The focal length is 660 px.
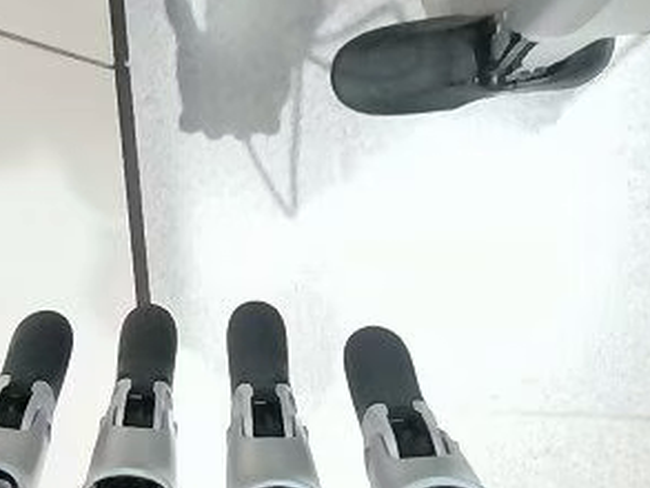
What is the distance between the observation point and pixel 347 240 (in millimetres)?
540

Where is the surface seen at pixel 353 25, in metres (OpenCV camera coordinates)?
(0.016, -0.156, 0.524)

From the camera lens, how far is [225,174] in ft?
1.76

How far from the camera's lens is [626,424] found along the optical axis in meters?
0.55

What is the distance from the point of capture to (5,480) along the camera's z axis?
0.268 ft

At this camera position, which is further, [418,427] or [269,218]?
[269,218]

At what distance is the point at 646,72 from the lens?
539 mm

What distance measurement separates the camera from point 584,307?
0.54 m

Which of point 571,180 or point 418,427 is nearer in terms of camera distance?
point 418,427

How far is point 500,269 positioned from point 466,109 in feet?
0.39

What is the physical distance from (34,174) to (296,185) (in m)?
0.24

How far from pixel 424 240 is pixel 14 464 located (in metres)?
0.47

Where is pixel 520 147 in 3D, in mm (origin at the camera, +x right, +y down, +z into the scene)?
(132, -65, 535)

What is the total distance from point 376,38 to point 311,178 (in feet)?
0.34

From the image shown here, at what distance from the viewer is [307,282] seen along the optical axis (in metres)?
0.54

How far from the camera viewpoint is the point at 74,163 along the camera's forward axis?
38.4cm

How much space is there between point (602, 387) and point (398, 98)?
10.29 inches

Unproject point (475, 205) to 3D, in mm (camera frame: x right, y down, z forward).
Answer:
(105, -26, 537)

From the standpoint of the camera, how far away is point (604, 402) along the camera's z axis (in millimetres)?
549

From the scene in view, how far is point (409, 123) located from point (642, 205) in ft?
0.55

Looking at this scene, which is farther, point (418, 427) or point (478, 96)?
point (478, 96)
